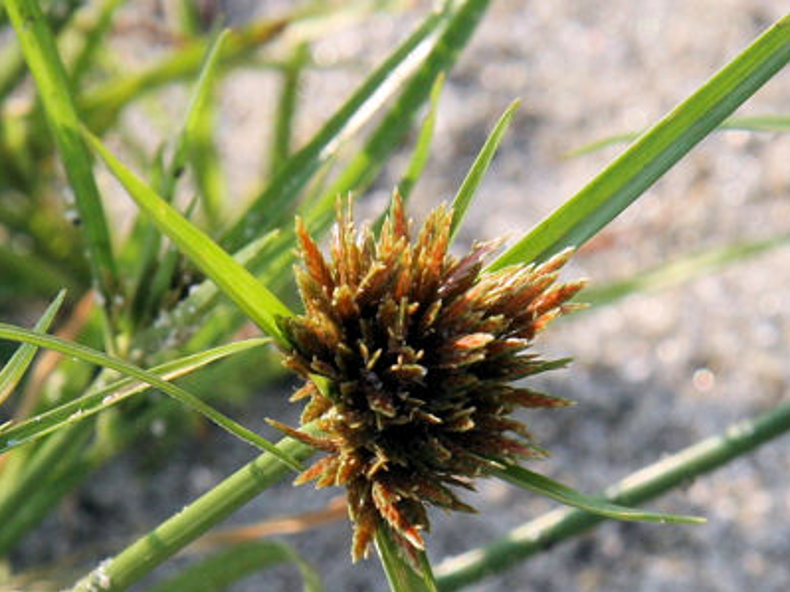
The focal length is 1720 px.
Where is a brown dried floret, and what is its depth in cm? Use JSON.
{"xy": [414, 367], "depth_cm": 10.9}
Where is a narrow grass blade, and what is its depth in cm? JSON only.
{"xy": [82, 406], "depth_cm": 11.5}
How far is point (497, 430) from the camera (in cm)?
11.3
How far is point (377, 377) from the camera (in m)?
0.112
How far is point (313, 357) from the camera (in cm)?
11.3
